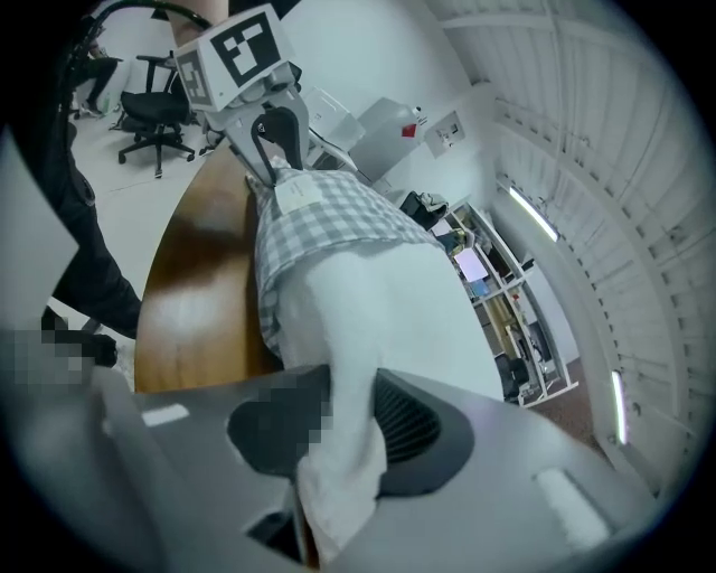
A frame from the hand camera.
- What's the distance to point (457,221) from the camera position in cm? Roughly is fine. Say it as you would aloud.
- two hundred ninety centimetres
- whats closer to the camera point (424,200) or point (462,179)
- point (424,200)
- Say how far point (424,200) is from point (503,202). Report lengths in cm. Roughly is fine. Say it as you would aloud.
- two hundred seventy-four centimetres
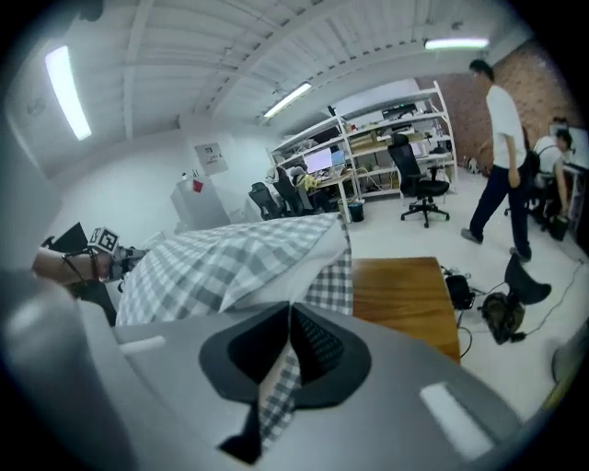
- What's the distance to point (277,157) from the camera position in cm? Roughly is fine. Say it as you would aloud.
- three hundred fifteen centimetres
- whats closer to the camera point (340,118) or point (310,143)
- point (340,118)
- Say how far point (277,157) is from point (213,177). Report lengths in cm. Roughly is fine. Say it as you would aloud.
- one hundred seventy centimetres
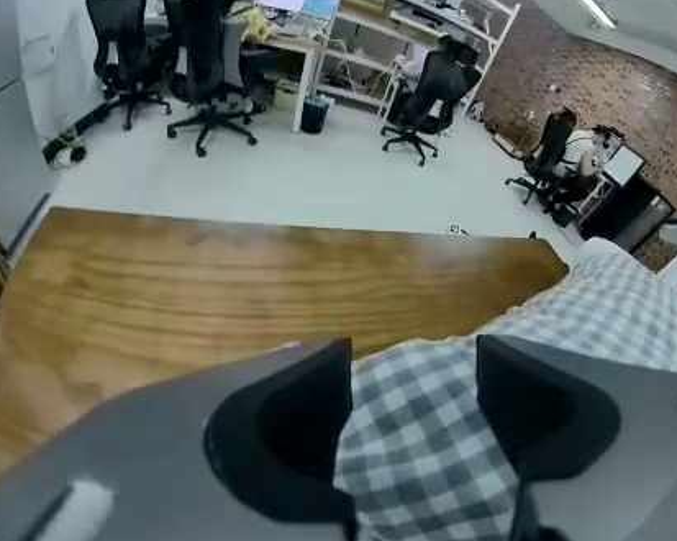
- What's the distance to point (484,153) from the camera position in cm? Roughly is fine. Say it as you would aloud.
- two hundred sixty-one centimetres
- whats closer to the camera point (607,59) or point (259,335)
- point (259,335)
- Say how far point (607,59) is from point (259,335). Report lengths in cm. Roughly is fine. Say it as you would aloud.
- four hundred forty-four centimetres
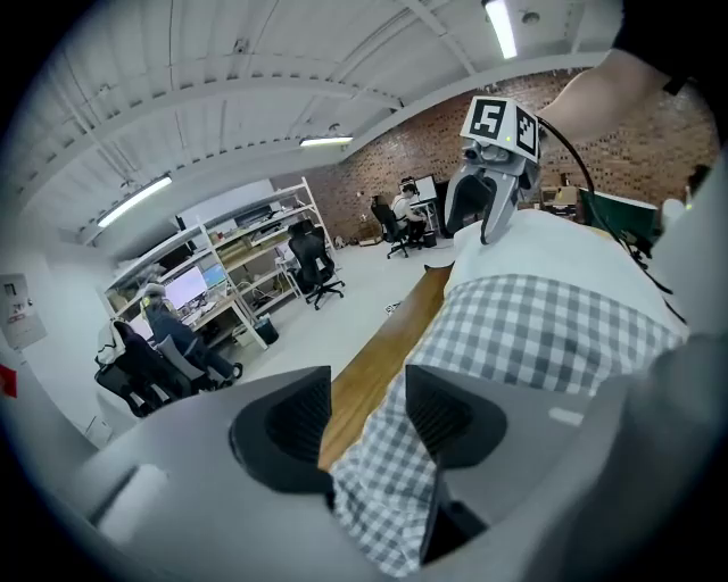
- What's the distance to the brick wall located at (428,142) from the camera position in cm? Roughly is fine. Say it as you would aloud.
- two hundred forty-seven centimetres
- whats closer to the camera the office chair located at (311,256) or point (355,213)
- the office chair located at (311,256)
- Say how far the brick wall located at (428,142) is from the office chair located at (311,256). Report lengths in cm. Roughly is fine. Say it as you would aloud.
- two hundred eighty centimetres
